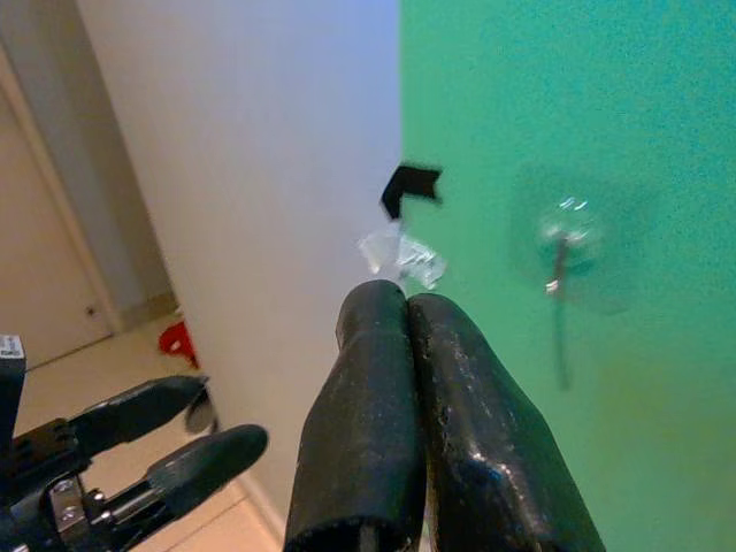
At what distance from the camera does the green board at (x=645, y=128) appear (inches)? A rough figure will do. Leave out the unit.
6
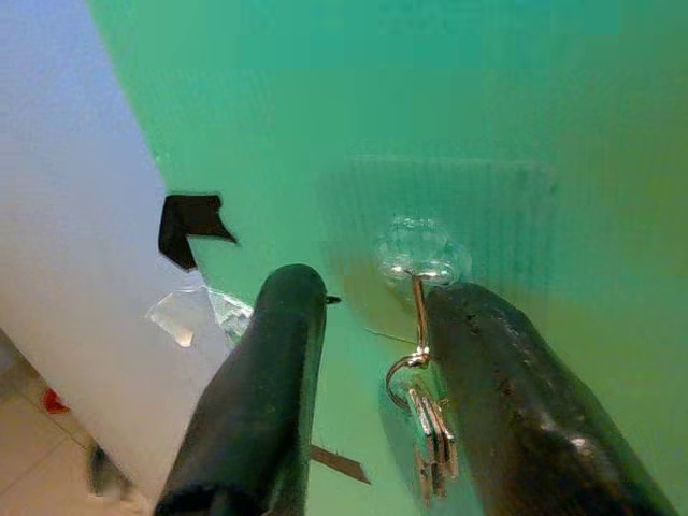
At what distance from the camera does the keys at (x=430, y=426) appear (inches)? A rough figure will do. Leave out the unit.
5
